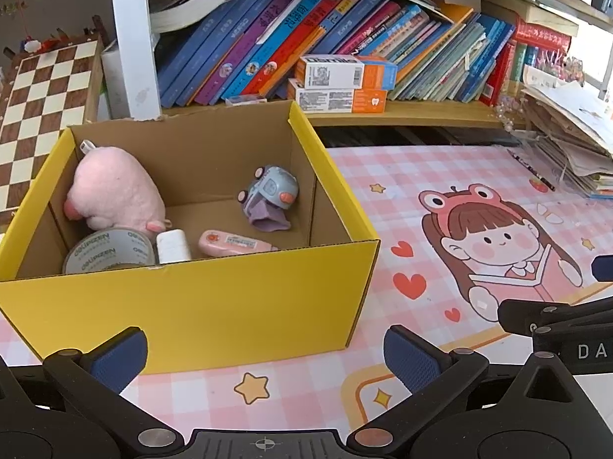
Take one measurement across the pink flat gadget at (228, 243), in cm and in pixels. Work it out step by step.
Physical span: about 6.5 cm
Edge pixels: (198, 243), (267, 243)
Span in the image = 267 - 198 = 69 px
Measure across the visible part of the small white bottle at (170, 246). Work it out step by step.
Physical span: about 2.7 cm
Edge pixels: (156, 248), (187, 244)
Span in the image = sqrt((187 - 156)^2 + (248 - 244)^2) = 31 px
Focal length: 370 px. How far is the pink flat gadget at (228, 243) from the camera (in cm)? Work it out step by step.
Depth = focal length * physical span / span in the image = 370 * 6.5 / 69 = 34.9 cm
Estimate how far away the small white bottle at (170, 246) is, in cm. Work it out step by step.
Depth = focal length * physical span / span in the image = 370 * 2.7 / 31 = 32.2 cm
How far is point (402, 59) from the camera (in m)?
0.54
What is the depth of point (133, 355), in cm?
11.8
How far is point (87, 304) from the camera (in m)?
0.20
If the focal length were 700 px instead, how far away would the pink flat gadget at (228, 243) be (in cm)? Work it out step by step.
Depth = focal length * physical span / span in the image = 700 * 6.5 / 69 = 65.9 cm
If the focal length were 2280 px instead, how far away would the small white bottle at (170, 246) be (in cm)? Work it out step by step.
Depth = focal length * physical span / span in the image = 2280 * 2.7 / 31 = 198.6 cm
